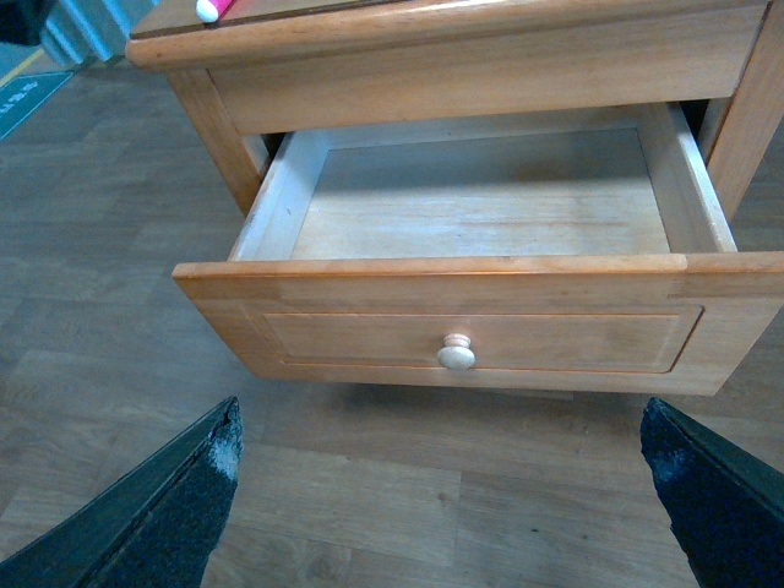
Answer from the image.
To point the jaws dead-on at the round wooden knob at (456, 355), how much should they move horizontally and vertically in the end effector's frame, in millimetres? right: 34 millimeters / down: 127 millimeters
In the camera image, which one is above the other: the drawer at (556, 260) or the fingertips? the drawer at (556, 260)
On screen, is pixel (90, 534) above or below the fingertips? below
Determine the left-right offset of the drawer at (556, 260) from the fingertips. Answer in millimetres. right: 82 millimeters
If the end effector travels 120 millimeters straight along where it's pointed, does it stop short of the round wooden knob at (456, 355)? yes
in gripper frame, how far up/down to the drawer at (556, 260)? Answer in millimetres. down: 46 millimeters
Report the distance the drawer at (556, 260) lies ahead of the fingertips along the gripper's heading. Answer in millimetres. ~168 millimeters
